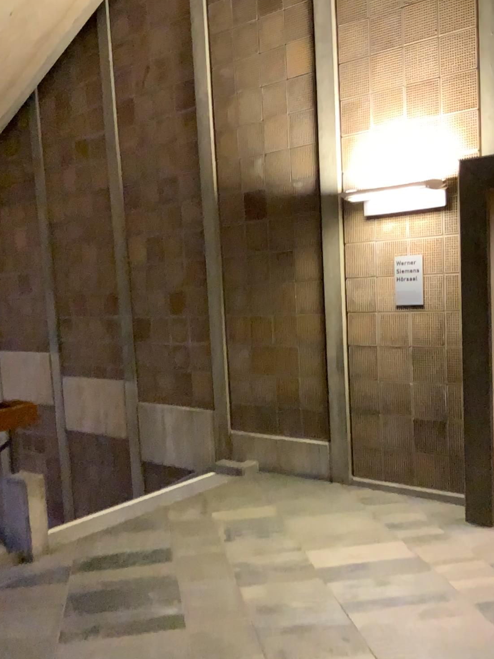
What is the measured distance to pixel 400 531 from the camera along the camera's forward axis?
4385 millimetres

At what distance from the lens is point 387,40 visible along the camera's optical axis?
497 cm

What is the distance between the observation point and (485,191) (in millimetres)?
4451

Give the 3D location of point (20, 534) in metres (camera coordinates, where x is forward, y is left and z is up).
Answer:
(4.25, 1.37, -1.24)

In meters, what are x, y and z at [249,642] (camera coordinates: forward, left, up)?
(3.12, -0.01, -1.39)

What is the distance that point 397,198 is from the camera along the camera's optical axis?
16.5 ft

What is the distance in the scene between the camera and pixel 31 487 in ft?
14.0

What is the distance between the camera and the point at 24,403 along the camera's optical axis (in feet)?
14.5

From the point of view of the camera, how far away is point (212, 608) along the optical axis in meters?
3.46

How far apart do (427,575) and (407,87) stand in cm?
315

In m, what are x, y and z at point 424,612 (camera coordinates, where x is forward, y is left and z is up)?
(3.33, -0.83, -1.32)

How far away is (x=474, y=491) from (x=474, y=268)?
4.60 feet

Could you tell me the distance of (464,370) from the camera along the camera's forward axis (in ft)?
15.1

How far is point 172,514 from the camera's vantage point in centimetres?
488
